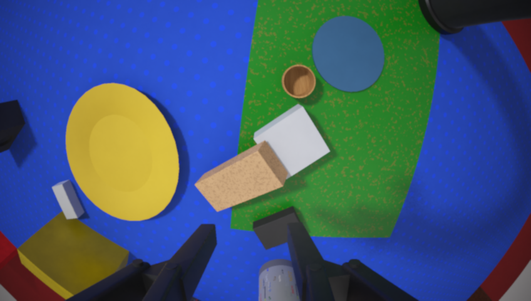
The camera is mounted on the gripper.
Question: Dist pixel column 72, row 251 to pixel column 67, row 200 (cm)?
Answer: 8.5

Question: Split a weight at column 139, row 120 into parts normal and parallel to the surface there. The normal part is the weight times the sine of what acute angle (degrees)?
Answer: 69

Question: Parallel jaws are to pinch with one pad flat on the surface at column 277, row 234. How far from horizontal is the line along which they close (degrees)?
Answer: 90

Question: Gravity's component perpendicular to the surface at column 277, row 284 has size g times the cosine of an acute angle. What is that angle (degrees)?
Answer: 90

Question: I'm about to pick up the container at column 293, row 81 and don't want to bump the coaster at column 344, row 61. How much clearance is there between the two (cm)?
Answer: 1.2

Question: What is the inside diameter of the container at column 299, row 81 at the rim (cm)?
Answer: 3.3

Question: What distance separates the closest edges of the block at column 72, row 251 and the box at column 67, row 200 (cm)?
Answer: 0.7

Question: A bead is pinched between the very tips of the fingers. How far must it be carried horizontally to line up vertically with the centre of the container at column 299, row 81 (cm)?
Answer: 10.1

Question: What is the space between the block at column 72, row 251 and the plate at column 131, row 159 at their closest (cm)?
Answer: 7.6

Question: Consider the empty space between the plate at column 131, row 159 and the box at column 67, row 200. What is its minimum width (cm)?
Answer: 3.4

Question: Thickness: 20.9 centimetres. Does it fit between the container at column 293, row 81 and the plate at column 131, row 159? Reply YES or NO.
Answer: NO

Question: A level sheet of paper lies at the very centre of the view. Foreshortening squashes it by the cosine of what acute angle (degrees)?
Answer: 16

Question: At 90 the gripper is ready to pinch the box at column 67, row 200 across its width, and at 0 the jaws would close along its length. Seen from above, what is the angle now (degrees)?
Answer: 79

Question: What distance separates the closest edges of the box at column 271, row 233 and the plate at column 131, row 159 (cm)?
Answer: 11.4

